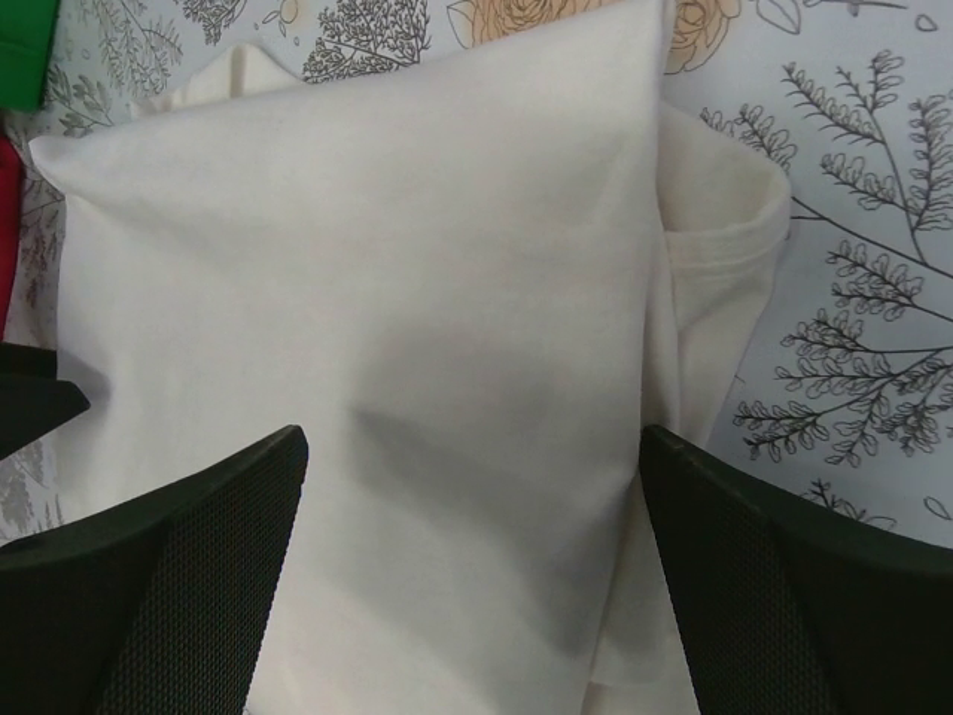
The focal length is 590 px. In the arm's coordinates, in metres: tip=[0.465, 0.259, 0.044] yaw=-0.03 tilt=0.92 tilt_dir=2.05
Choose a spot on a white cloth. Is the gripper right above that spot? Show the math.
White cloth: pixel (419, 264)
Going straight down, the gripper lands at: (480, 436)
Offset right in the image ~ -0.019 m
Offset up in the image ~ 0.044 m
Image right, in the arm's axes = (cos(yaw), sin(yaw)) = (cos(-0.03), sin(-0.03)) = (1.000, -0.030)
Image up, in the arm's axes = (-sin(yaw), cos(yaw)) = (0.030, 1.000)
Move = offset right * image right + offset up * image up = -0.019 * (1.000, -0.030) + 0.044 * (0.030, 1.000) = (-0.018, 0.045) m
New position = tip + move = (0.465, 0.259) + (-0.018, 0.045) = (0.447, 0.304) m
Length of the move = sqrt((-0.018)**2 + 0.045**2) = 0.048 m
Lined up (within 0.02 m)? 0.048 >= 0.02, so no
